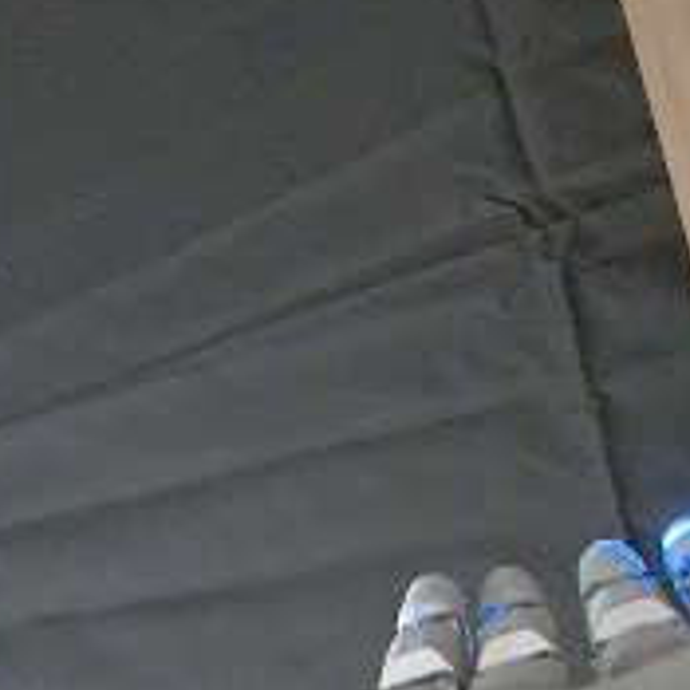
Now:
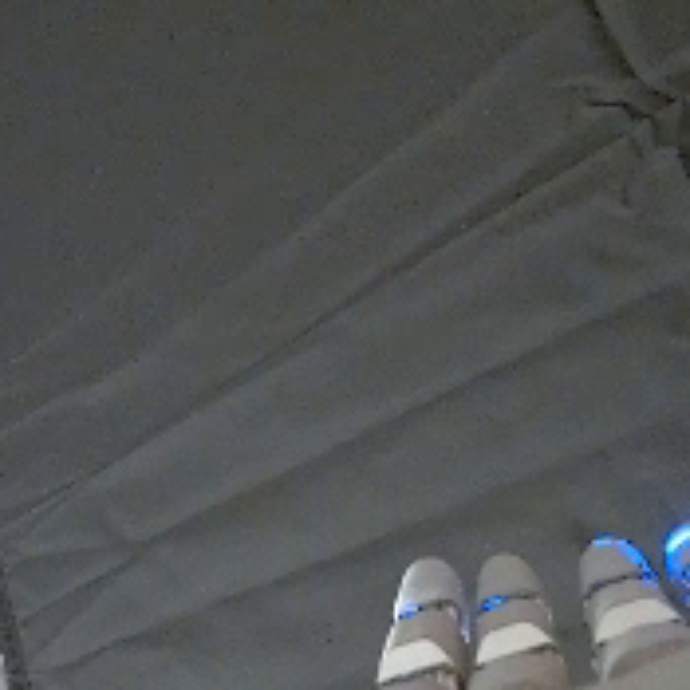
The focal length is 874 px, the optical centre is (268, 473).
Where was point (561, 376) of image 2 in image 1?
[416, 466]
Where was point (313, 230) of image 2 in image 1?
[195, 255]
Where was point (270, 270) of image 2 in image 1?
[144, 284]
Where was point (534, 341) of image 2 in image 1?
[395, 424]
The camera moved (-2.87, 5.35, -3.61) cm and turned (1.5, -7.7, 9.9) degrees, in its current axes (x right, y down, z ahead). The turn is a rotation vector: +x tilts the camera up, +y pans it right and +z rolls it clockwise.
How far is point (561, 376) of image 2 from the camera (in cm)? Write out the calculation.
In image 1: (416, 466)
Lens distortion: small, but non-square pixels can throw off triangulation
Depth by eye ≈ 67.0 cm
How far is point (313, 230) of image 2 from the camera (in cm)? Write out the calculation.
In image 1: (195, 255)
Lens distortion: small, but non-square pixels can throw off triangulation
Depth by eye ≈ 77.6 cm
